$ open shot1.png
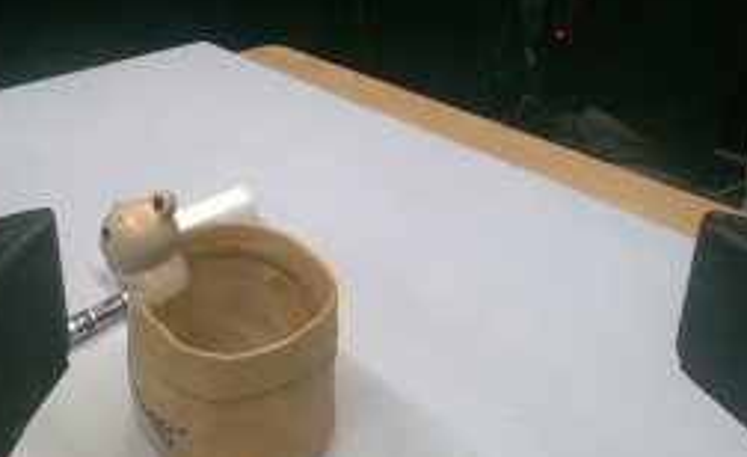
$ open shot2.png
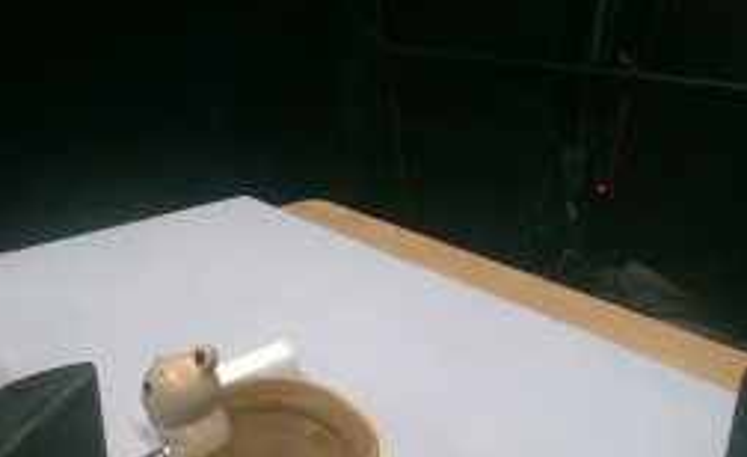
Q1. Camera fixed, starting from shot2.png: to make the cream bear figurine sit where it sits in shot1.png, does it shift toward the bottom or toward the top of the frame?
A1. toward the top

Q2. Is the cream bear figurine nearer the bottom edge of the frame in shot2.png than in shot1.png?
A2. yes

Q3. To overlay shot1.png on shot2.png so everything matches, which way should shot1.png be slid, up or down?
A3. down

